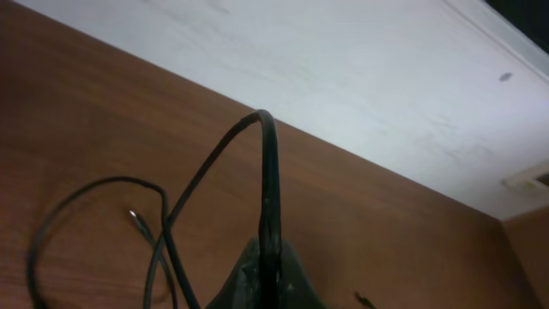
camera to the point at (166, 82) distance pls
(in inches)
21.6
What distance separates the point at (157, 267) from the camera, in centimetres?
36.6
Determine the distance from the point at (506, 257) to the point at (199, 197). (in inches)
37.0
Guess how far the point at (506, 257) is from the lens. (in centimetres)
83.4
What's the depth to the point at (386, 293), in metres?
0.530
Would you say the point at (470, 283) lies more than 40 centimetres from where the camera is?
yes
